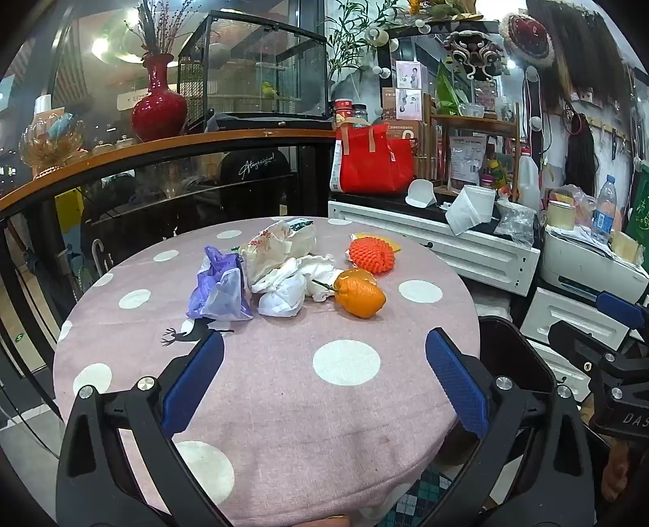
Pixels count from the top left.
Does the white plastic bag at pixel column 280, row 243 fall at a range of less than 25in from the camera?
Yes.
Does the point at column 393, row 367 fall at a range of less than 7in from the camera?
No.
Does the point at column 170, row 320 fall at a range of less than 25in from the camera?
Yes.
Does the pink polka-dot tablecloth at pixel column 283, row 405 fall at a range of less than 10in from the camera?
Yes.
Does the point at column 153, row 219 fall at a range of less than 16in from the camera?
No.
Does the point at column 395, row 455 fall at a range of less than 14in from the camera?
Yes.
